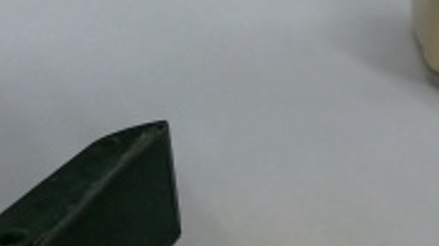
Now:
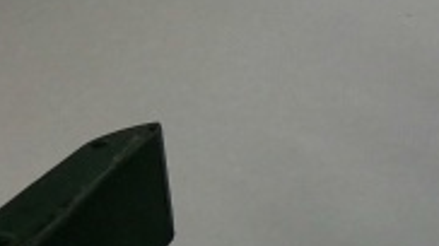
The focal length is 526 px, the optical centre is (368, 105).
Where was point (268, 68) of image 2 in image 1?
out of view
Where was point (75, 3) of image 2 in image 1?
out of view
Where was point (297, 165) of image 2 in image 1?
out of view
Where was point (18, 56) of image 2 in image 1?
out of view
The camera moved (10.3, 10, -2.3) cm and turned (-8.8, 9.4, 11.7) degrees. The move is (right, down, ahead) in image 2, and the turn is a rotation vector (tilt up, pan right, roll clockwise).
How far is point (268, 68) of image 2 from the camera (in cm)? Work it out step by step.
In image 1: out of view, so can't triangulate
Depth by eye ≈ 17.7 cm
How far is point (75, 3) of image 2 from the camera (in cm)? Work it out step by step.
In image 1: out of view, so can't triangulate
Depth by eye ≈ 20.7 cm
